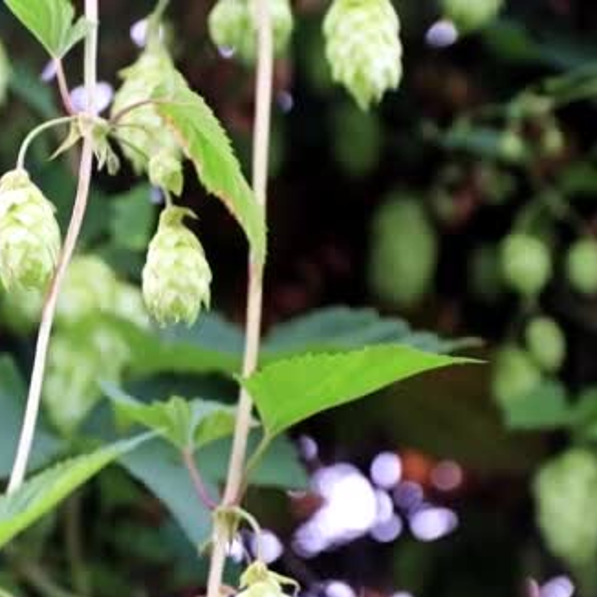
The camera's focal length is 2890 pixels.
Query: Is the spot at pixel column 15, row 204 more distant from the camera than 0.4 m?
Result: Yes.
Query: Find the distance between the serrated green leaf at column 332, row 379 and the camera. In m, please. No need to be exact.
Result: Approx. 0.76 m.
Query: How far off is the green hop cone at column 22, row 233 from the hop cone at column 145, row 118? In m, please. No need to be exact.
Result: Approx. 0.11 m.
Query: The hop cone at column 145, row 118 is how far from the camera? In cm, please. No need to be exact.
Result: Approx. 82 cm.
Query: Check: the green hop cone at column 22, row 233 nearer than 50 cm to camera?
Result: No.
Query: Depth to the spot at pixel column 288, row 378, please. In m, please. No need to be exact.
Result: Approx. 0.76 m.
